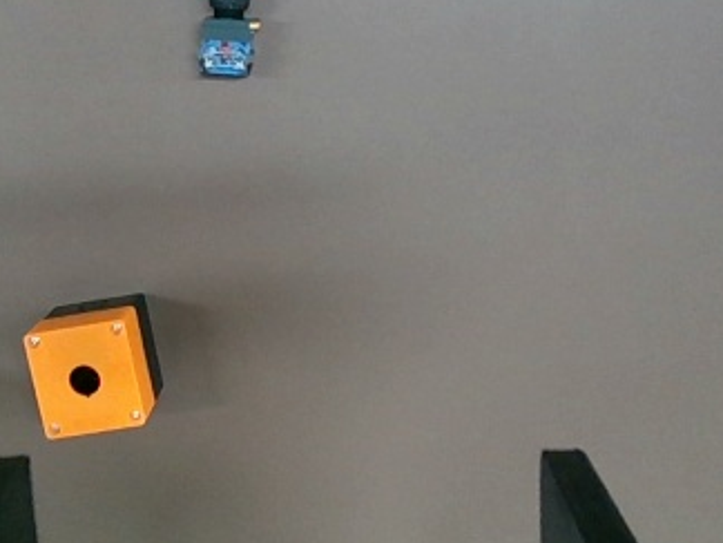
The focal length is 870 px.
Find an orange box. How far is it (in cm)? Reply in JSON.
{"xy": [94, 363], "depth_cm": 59.7}
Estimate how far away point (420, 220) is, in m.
0.645
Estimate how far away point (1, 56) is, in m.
0.630
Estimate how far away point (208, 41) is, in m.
0.598
